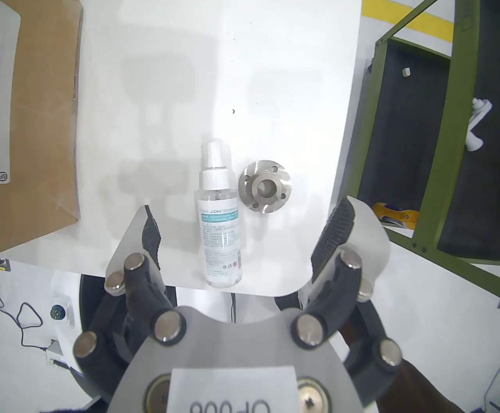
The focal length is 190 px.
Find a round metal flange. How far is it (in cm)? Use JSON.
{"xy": [264, 185], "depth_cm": 18.7}
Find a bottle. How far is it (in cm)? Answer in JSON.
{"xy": [217, 201], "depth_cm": 17.3}
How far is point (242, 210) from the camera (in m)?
0.207
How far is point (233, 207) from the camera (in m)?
0.182
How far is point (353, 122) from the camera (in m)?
0.780
